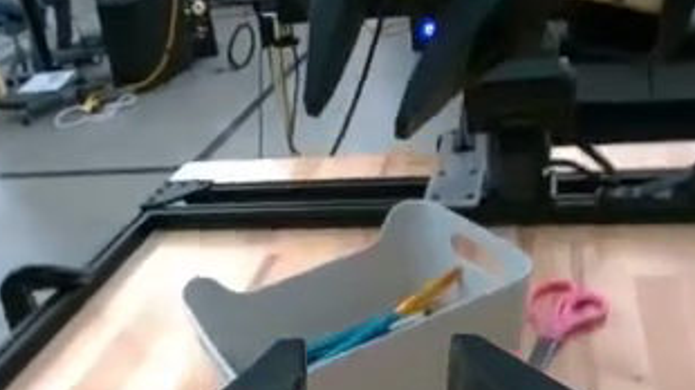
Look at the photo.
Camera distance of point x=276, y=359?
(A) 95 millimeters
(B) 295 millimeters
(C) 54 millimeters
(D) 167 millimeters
A
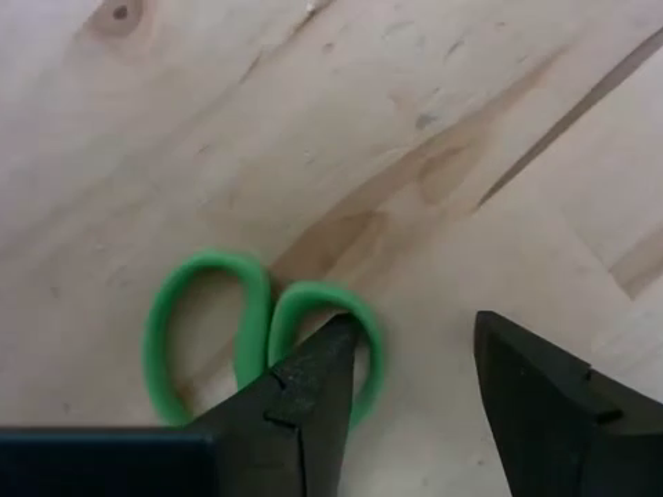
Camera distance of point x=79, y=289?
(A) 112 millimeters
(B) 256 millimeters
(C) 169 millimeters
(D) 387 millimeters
A
